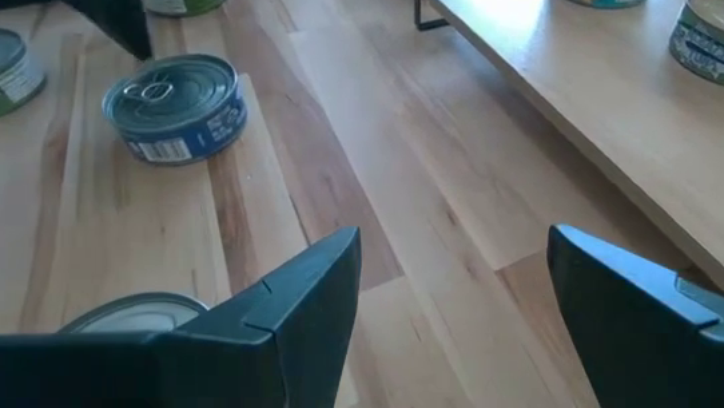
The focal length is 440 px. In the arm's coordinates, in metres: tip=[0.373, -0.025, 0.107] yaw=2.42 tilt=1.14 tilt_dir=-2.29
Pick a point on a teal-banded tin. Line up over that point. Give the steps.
Teal-banded tin: pixel (175, 111)
Where the gripper would land: (448, 395)
Gap right in the image: about -0.169 m
Gap up in the image: about 0.157 m
Image right, in the arm's axes = (cos(yaw), sin(yaw)) = (cos(2.42), sin(2.42)) = (-0.751, 0.661)
Image up, in the arm's axes = (-sin(yaw), cos(yaw)) = (-0.661, -0.751)
Move = gap right * image right + gap up * image up = -0.169 * (-0.751, 0.661) + 0.157 * (-0.661, -0.751) = (0.023, -0.230) m
Goal = tip + move = (0.373, -0.025) + (0.023, -0.230) = (0.396, -0.255) m
Distance to move = sqrt(0.023^2 + (-0.230)^2) = 0.231 m
Lined up to begin with (within 0.02 m)? 0.231 >= 0.02, so no
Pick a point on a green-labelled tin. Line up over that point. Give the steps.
Green-labelled tin: pixel (15, 79)
Where the gripper would land: (448, 395)
Gap right in the image: about -0.316 m
Gap up in the image: about 0.211 m
Image right, in the arm's axes = (cos(yaw), sin(yaw)) = (cos(2.42), sin(2.42)) = (-0.751, 0.661)
Image up, in the arm's axes = (-sin(yaw), cos(yaw)) = (-0.661, -0.751)
Move = gap right * image right + gap up * image up = -0.316 * (-0.751, 0.661) + 0.211 * (-0.661, -0.751) = (0.098, -0.367) m
Goal = tip + move = (0.373, -0.025) + (0.098, -0.367) = (0.471, -0.392) m
Distance to move = sqrt(0.098^2 + (-0.367)^2) = 0.380 m
Lined up to begin with (within 0.02 m)? 0.380 >= 0.02, so no
